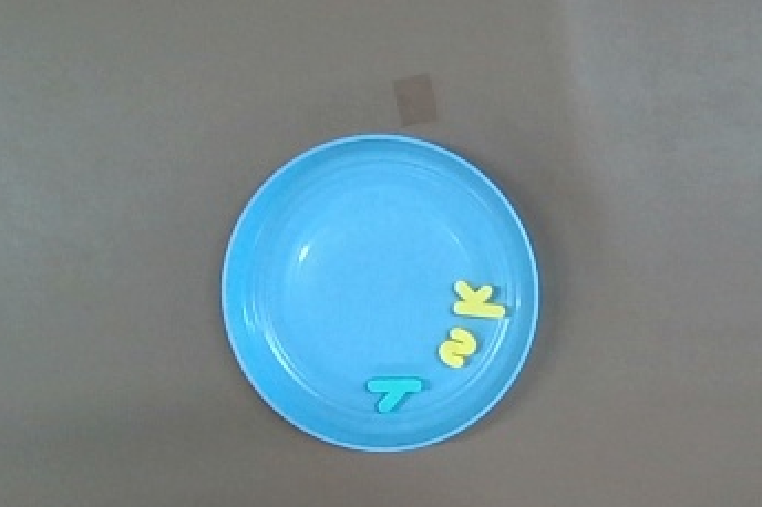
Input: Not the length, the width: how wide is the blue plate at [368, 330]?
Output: It measures about 19.7 centimetres.
